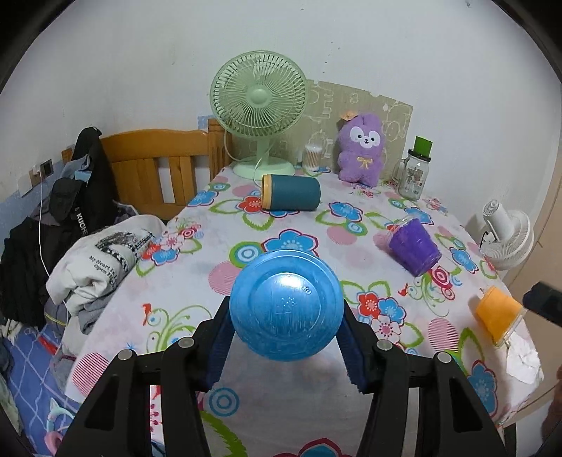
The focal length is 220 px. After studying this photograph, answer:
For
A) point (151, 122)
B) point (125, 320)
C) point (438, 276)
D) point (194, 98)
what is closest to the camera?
point (125, 320)

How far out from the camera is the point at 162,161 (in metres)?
0.665

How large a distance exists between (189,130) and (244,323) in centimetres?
73.1

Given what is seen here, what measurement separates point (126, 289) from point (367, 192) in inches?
22.35

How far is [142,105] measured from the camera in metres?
0.536

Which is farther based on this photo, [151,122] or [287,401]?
[151,122]

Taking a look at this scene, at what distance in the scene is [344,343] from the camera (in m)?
0.091

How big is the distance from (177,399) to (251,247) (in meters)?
0.273

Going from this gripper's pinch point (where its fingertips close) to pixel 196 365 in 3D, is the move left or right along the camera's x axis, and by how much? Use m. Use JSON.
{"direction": "left", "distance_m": 0.032}

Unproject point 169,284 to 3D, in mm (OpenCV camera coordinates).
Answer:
(-143, 50, 243)

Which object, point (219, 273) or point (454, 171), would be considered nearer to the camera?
point (219, 273)

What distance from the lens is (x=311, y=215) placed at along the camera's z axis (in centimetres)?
40.6

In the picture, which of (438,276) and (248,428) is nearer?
(248,428)

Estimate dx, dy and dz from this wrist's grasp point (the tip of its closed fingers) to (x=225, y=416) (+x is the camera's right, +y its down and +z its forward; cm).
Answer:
(-4.8, 10.9, 0.5)

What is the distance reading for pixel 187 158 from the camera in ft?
2.094

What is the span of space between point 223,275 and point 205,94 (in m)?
0.606

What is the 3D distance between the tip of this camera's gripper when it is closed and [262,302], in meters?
0.045

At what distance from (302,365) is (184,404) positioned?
0.526ft

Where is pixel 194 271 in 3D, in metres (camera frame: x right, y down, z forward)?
(-0.117, 0.035, 0.267)

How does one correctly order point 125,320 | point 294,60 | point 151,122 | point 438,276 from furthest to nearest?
1. point 151,122
2. point 294,60
3. point 438,276
4. point 125,320

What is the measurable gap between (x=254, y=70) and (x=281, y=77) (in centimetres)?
6.1

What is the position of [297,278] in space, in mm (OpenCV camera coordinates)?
(6, 14, 91)

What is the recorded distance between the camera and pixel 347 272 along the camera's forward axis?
0.947 ft

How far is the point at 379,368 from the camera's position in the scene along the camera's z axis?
0.216 feet

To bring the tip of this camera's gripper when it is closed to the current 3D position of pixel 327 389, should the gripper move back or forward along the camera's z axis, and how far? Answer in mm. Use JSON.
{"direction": "forward", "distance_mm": 32}

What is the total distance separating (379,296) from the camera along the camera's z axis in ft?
0.847

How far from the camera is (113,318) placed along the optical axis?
187 mm
